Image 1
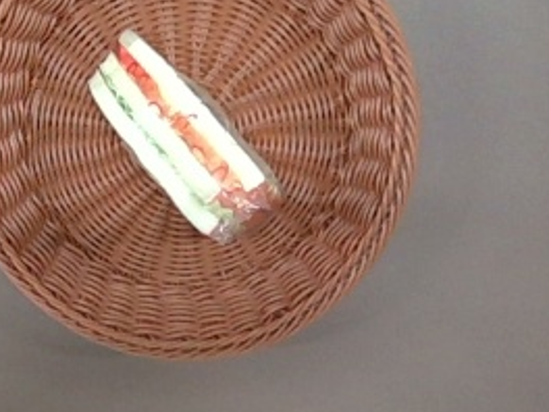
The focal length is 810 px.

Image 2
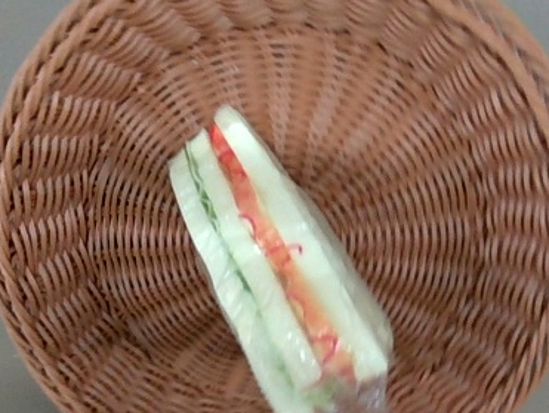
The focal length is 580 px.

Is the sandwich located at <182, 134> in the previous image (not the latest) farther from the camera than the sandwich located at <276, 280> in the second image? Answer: Yes.
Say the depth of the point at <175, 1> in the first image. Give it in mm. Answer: 537 millimeters.
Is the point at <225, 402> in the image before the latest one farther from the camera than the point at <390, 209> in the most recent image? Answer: Yes.
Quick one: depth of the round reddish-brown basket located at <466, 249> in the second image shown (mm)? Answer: 310 millimeters.
